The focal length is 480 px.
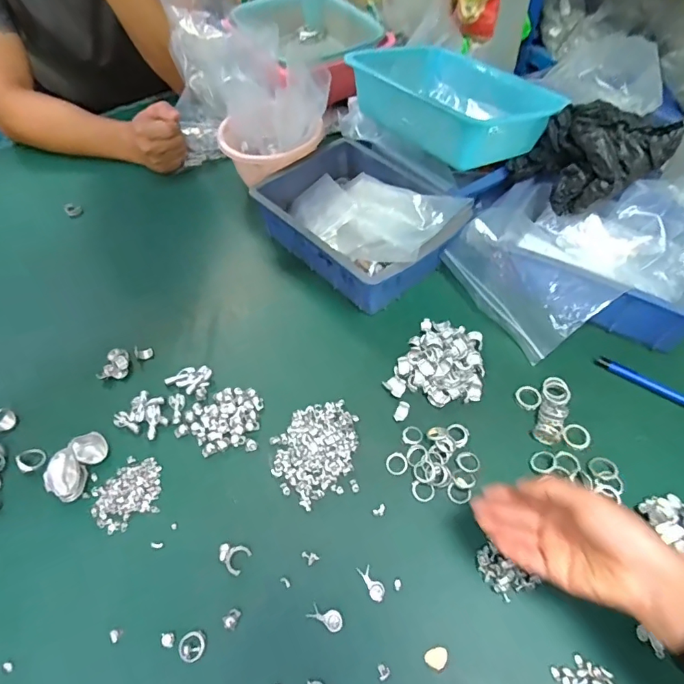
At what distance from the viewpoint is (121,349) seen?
22.09 inches

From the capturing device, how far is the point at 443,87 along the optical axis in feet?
2.315

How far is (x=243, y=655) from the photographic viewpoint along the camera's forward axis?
1.251 ft

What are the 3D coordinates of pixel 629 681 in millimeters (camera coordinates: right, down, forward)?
(215, 254, 357)

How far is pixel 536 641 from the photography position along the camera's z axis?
0.376 metres

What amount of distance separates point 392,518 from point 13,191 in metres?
0.750

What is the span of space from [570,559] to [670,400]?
9.89 inches

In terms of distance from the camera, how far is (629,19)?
2068 mm

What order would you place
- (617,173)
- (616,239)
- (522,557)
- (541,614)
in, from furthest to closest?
(616,239), (617,173), (541,614), (522,557)

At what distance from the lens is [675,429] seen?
48.7 cm

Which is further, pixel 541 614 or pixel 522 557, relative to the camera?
pixel 541 614

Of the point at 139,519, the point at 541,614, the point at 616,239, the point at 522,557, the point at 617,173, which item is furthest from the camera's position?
the point at 616,239

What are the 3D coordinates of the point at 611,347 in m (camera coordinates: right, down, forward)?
(0.309, 0.006, 0.547)

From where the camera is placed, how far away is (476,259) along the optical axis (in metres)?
0.571

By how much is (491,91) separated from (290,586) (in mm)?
674

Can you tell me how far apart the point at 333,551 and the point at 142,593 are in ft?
0.560

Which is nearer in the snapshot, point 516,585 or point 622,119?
point 516,585

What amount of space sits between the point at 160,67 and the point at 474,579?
90.2cm

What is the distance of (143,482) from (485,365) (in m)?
0.373

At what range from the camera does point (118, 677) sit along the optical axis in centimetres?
37.8

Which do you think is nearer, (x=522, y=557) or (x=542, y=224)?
(x=522, y=557)

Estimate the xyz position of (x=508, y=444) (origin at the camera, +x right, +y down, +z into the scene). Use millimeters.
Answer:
(166, 102, 475)

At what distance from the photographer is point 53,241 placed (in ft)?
2.229
